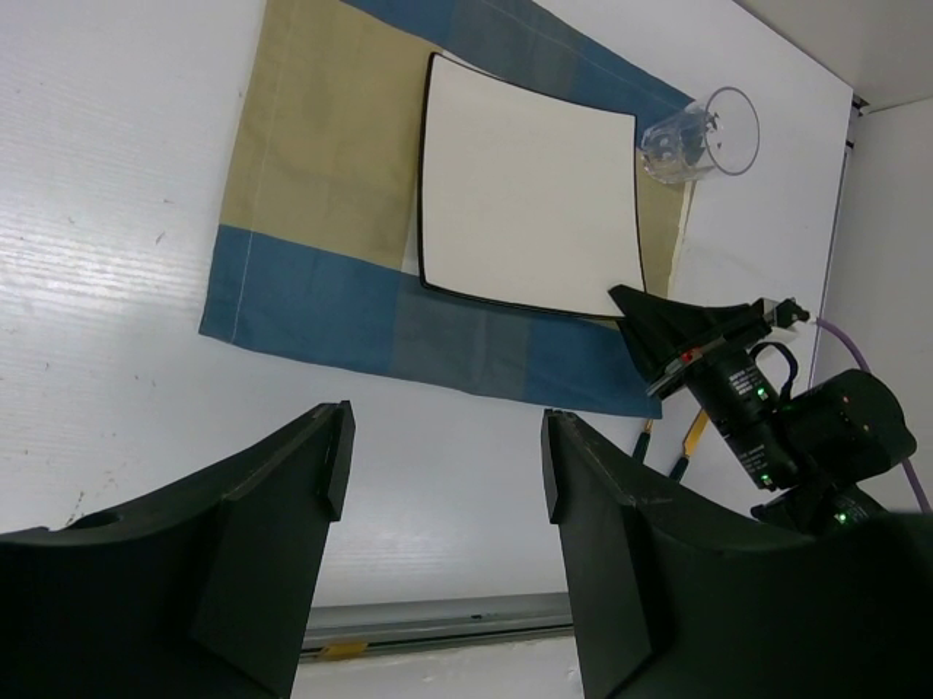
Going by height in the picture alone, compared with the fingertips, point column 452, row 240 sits higher.
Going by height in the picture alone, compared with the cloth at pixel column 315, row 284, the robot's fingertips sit lower.
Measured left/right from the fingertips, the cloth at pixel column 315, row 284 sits 4.5 in left.
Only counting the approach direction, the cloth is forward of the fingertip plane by 9.6 in.
